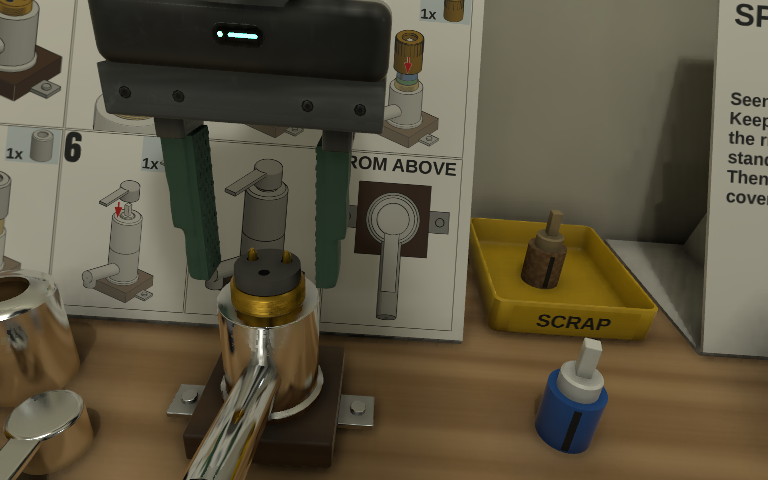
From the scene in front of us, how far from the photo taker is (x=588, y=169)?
0.509 metres

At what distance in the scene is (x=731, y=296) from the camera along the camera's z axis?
0.373m

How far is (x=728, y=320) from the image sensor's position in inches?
14.64

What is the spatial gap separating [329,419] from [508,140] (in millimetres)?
344

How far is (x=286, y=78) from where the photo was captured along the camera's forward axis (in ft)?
0.601

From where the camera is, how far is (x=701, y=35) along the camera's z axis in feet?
1.464

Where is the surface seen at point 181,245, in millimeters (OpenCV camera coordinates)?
(-152, 4, 359)

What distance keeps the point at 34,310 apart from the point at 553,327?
349mm

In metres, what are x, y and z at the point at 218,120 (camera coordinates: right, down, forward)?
(-0.066, -0.048, 0.191)

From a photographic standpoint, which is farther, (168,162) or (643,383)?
(643,383)

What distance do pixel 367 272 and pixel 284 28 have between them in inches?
8.44

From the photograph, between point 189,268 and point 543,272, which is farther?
point 543,272

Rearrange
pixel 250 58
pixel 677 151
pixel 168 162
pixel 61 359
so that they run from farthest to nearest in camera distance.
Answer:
pixel 677 151, pixel 61 359, pixel 168 162, pixel 250 58

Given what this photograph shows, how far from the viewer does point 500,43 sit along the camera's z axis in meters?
0.452

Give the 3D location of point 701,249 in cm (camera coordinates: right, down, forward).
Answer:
(33.3, 1.0, 50.1)

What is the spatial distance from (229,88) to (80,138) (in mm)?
243

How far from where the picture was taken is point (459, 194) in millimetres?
365

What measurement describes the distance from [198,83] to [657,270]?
0.471m

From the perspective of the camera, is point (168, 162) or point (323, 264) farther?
point (323, 264)

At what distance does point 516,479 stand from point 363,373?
0.117 meters

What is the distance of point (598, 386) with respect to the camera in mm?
269

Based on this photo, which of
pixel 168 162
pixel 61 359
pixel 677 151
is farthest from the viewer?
pixel 677 151

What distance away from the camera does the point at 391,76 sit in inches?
14.46
